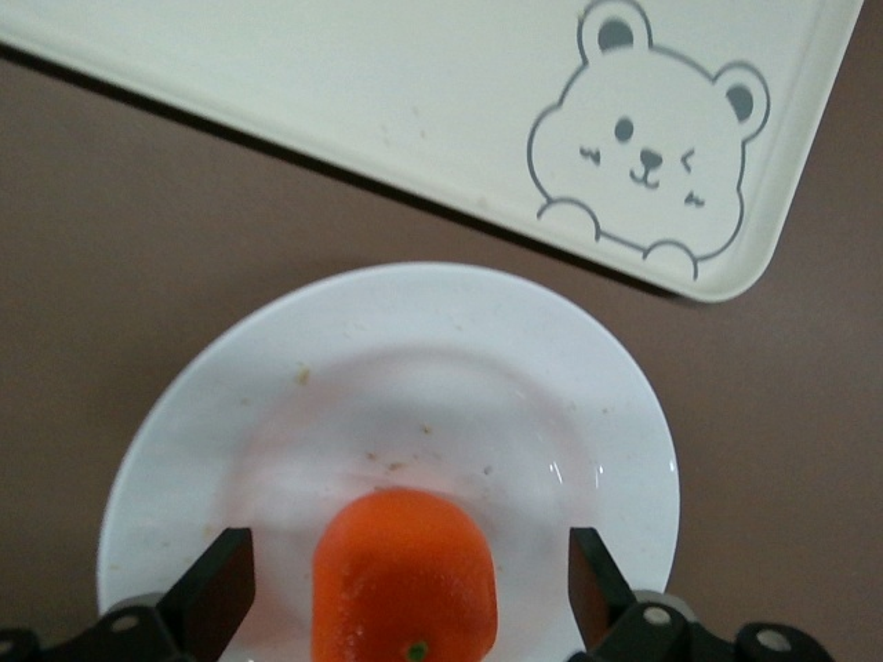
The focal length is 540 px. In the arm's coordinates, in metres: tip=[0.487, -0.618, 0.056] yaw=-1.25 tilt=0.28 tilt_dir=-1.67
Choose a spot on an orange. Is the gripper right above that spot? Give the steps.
Orange: pixel (403, 564)
Spot straight below the gripper: (384, 459)
Gap right in the picture: about -0.001 m
Gap up in the picture: about -0.016 m
Picture right, in the arm's axes = (cos(yaw), sin(yaw)) = (cos(-1.25), sin(-1.25)) = (0.315, -0.949)
Picture up, in the arm's axes = (-sin(yaw), cos(yaw)) = (0.949, 0.315)
Move = gap right * picture right + gap up * picture up = -0.001 * (0.315, -0.949) + (-0.016) * (0.949, 0.315) = (-0.015, -0.004) m
New position = tip + move = (0.487, -0.618) + (-0.015, -0.004) = (0.472, -0.622) m
Length of the move = sqrt((-0.015)^2 + (-0.004)^2) = 0.016 m
Lined up (within 0.02 m)? 0.016 < 0.02, so yes
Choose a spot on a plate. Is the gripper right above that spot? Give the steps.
Plate: pixel (458, 382)
Spot straight below the gripper: (384, 459)
Gap right in the picture: about 0.031 m
Gap up in the picture: about 0.031 m
Picture right, in the arm's axes = (cos(yaw), sin(yaw)) = (cos(-1.25), sin(-1.25)) = (0.315, -0.949)
Picture up, in the arm's axes = (-sin(yaw), cos(yaw)) = (0.949, 0.315)
Move = gap right * picture right + gap up * picture up = 0.031 * (0.315, -0.949) + 0.031 * (0.949, 0.315) = (0.039, -0.020) m
New position = tip + move = (0.487, -0.618) + (0.039, -0.020) = (0.526, -0.638) m
Length of the move = sqrt(0.039^2 + (-0.020)^2) = 0.044 m
Lined up (within 0.02 m)? 0.044 >= 0.02, so no
